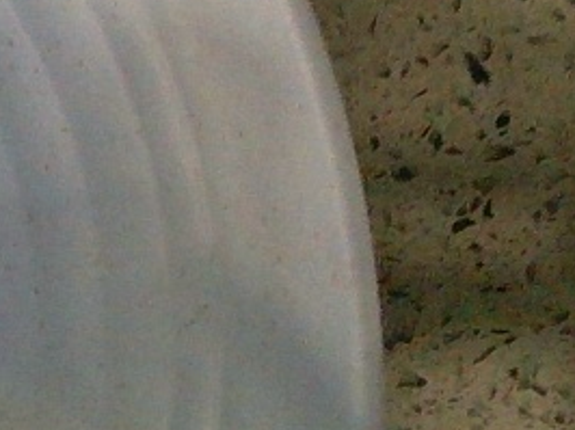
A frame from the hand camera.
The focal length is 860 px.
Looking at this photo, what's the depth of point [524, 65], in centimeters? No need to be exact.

Approx. 11 cm.

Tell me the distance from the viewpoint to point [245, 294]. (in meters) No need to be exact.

Approx. 0.09 m.

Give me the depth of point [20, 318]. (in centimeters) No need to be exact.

Approx. 10 cm.

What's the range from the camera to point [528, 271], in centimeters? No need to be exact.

Approx. 11 cm.

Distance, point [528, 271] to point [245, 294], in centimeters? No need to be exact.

Approx. 4 cm.

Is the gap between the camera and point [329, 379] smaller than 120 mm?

Yes.

